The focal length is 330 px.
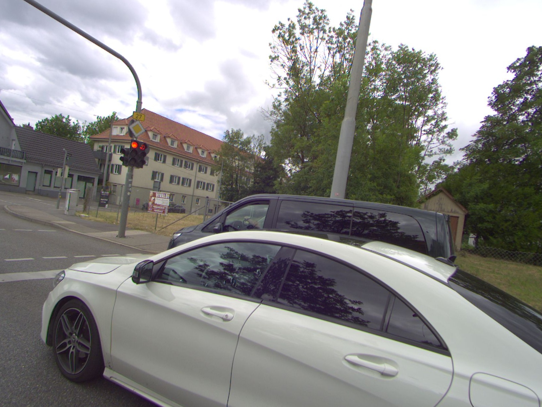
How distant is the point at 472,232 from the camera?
22298mm

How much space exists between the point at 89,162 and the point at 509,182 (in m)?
44.6

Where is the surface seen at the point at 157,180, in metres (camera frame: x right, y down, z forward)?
(-18.07, -3.52, 52.28)

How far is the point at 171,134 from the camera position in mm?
54876

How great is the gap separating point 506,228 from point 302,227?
2233 centimetres

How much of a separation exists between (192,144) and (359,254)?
196 feet

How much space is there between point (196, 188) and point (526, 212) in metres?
48.4

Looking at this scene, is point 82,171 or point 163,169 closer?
point 82,171

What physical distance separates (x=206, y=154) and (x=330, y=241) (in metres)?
62.8

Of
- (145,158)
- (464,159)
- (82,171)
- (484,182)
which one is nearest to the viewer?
(145,158)

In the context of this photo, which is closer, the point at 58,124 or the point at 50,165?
the point at 50,165

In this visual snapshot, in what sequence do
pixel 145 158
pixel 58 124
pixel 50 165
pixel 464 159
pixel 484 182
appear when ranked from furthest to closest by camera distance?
pixel 58 124 → pixel 50 165 → pixel 464 159 → pixel 484 182 → pixel 145 158

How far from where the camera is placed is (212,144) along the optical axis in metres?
68.2

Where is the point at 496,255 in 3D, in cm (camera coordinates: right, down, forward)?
(1371, 306, 2090)

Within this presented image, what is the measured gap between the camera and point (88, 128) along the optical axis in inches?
2269

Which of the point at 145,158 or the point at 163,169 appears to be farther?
the point at 163,169

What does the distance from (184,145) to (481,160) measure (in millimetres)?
45946

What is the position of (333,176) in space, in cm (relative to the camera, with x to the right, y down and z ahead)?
(207, -87, 1130)

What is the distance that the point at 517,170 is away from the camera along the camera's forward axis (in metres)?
21.0

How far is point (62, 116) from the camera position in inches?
1905

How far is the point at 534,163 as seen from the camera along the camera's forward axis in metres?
20.8

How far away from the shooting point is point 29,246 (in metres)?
7.81

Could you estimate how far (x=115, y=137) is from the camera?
49.5 metres
